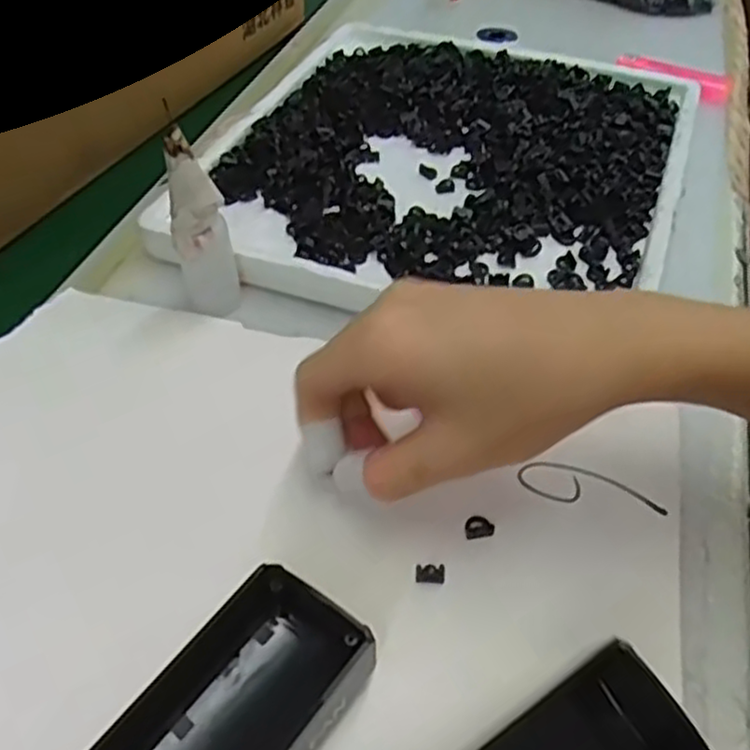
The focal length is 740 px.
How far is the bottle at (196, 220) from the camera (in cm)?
32.8
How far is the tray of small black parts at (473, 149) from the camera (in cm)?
43.1
